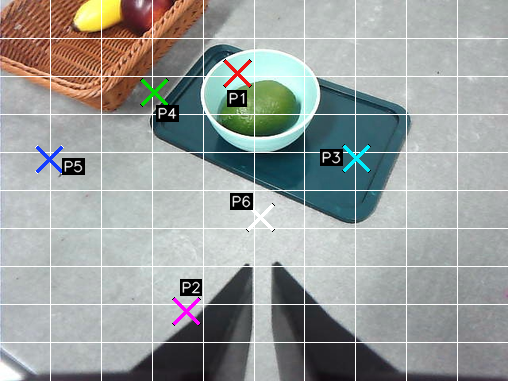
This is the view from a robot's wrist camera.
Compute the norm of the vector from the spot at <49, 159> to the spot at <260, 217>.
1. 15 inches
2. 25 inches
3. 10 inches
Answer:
3
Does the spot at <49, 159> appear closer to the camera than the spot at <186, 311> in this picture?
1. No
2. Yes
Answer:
1
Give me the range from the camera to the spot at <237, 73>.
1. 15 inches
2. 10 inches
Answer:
1
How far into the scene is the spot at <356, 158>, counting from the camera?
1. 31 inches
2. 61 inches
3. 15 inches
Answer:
3
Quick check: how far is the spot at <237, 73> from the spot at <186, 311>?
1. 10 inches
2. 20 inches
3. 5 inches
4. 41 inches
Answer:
1
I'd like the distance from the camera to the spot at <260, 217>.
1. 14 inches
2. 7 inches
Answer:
1
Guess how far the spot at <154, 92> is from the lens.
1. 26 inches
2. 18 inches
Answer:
2
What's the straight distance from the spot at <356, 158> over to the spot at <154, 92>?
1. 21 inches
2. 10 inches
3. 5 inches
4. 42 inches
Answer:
2
